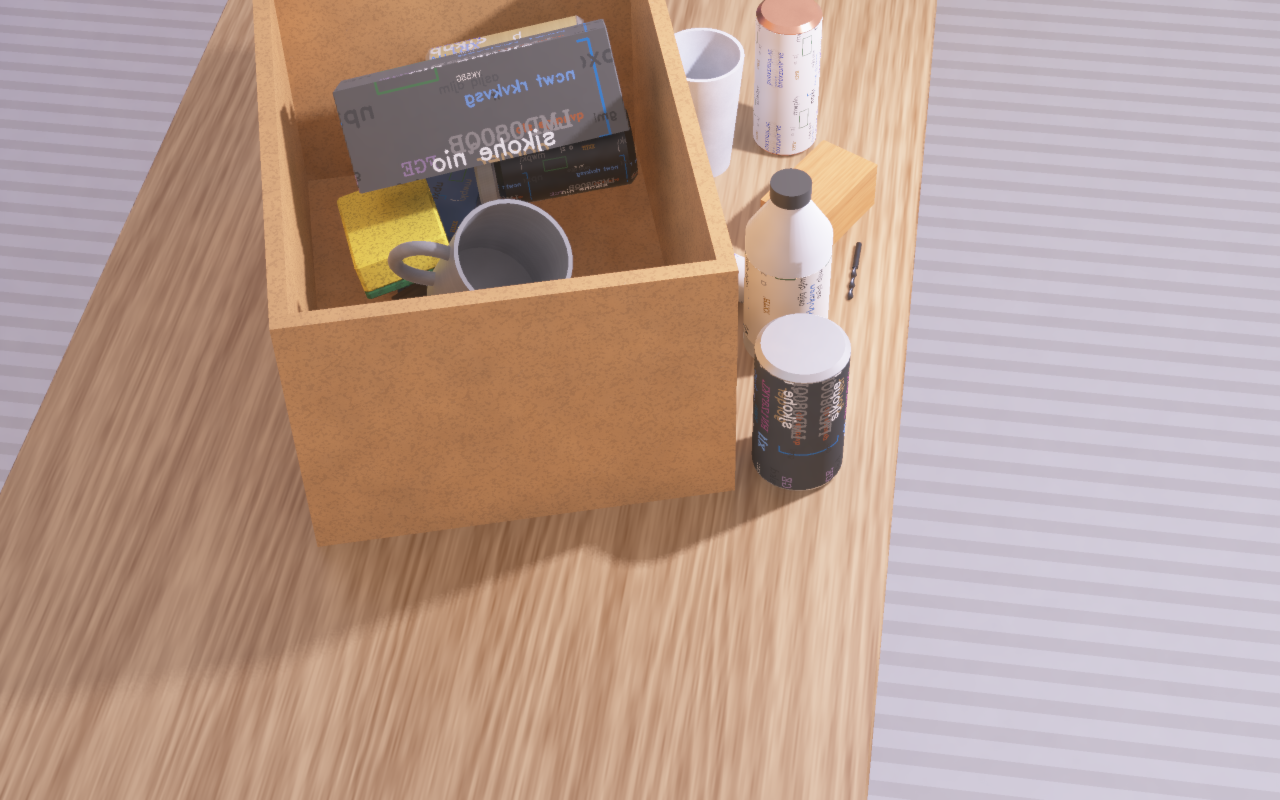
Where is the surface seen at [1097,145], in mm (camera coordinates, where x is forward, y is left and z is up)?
(2910, -643, 358)

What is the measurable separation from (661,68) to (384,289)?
0.842ft

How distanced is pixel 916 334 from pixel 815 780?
140.4cm

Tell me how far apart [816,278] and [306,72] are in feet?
1.470

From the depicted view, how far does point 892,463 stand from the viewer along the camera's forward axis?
150.4cm

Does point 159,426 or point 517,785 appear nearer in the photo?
point 517,785

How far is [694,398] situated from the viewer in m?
1.411

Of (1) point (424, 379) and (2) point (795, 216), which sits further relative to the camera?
(2) point (795, 216)

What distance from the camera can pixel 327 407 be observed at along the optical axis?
4.467 ft

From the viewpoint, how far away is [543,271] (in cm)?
145.3

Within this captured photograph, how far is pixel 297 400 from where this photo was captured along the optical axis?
4.436 ft

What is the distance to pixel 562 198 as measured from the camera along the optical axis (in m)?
1.700

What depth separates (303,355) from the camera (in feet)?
4.340

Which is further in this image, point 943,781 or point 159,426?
point 943,781

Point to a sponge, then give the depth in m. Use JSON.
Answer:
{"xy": [388, 228], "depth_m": 1.519}

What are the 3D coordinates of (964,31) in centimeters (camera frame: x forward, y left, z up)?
(308.9, -48.4, 55.0)

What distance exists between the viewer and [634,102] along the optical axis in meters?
1.710

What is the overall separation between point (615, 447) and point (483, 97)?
26.9cm
